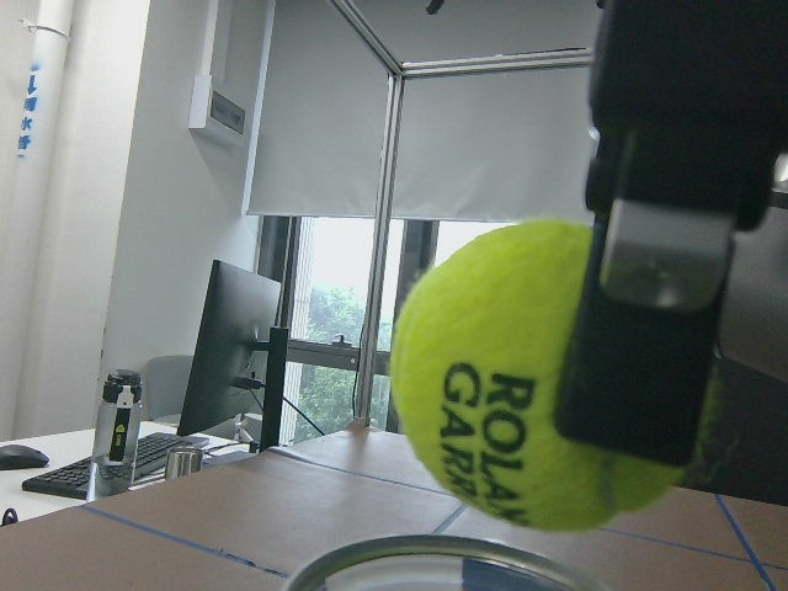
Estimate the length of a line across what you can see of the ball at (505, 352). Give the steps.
True span ≈ 6.6 cm
Edge pixels: (465, 247), (573, 529)
Span in the image = √((573 - 465)² + (529 - 247)²) = 302 px
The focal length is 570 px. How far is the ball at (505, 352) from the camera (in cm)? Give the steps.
Depth = focal length × true span / span in the image = 570 × 6.6 / 302 = 12.5 cm
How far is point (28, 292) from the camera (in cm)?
231.0
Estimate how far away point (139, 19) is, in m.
2.295
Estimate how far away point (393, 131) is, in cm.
147.2
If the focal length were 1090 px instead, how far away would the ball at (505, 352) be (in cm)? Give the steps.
Depth = focal length × true span / span in the image = 1090 × 6.6 / 302 = 23.8 cm
